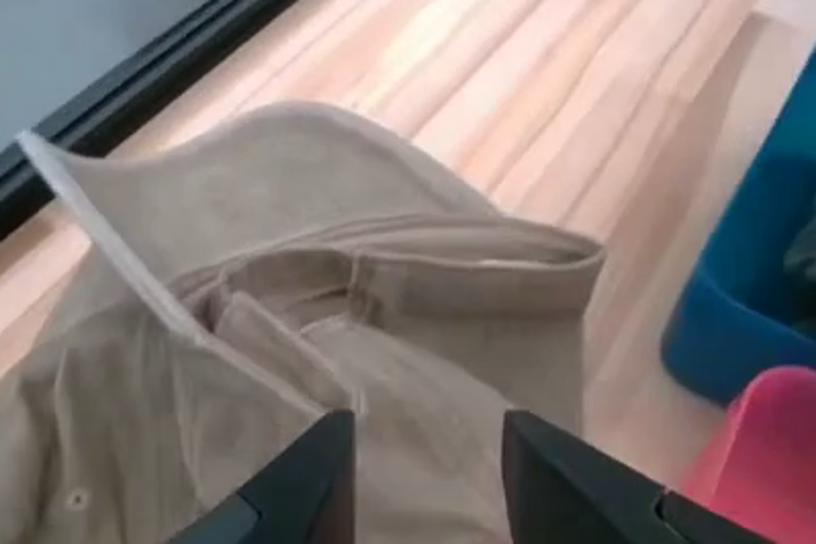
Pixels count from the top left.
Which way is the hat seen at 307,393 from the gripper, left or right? Left.
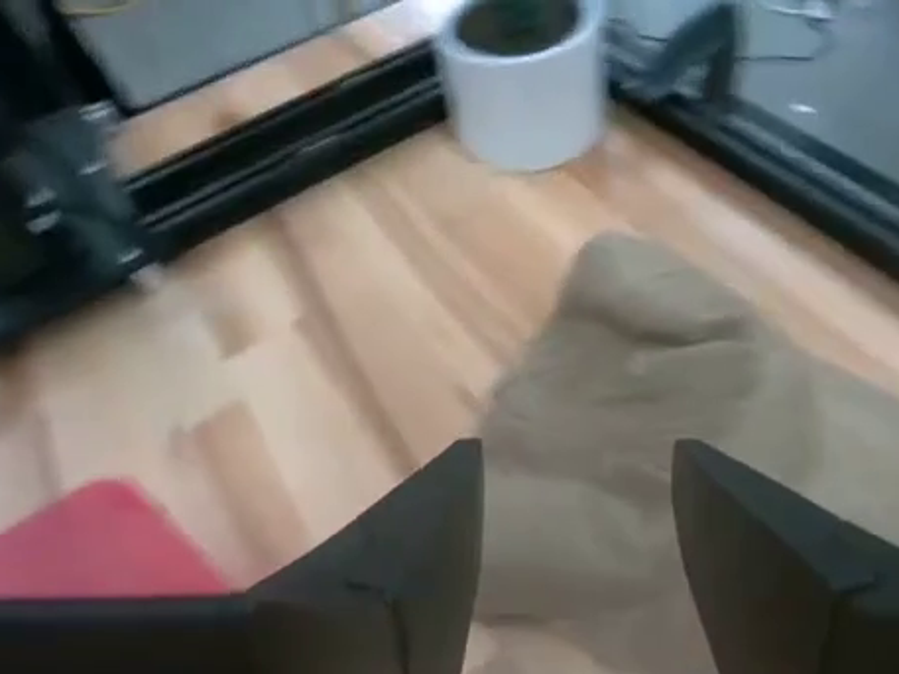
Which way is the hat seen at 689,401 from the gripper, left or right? Right.
